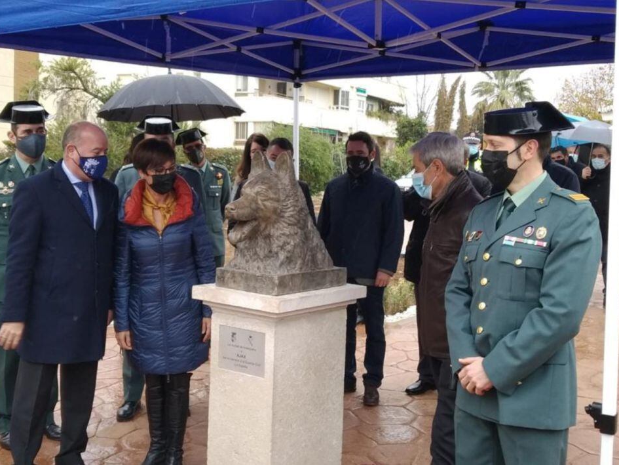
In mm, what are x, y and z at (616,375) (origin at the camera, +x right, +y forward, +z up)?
(1079, 2392, -502)

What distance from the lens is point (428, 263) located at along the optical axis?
3506mm

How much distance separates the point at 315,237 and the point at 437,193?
684mm

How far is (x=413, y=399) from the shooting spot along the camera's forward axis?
5.31 m

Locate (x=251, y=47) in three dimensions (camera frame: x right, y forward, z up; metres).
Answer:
(-0.50, 5.92, 1.61)

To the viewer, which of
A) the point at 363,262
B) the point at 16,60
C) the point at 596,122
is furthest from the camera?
the point at 16,60

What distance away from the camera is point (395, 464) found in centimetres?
414

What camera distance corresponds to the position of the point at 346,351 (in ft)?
17.8

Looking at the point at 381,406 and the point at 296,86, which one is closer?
the point at 381,406

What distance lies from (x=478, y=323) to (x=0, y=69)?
2708cm

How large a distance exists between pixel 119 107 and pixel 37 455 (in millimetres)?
3102

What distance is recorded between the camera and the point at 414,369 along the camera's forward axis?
6088mm

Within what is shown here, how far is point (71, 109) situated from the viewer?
68.0ft

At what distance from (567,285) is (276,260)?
140 cm

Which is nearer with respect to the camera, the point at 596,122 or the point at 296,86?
the point at 296,86

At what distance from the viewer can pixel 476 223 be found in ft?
9.13

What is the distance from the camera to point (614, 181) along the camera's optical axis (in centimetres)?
235

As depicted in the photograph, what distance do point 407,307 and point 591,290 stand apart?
633 centimetres

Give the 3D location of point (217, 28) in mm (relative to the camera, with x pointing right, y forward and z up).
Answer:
(-770, 5683, 1709)

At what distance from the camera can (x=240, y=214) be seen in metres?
3.22

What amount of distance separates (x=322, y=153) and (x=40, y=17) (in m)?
24.8

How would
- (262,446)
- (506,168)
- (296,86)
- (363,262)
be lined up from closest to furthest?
1. (506,168)
2. (262,446)
3. (363,262)
4. (296,86)

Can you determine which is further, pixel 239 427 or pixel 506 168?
pixel 239 427
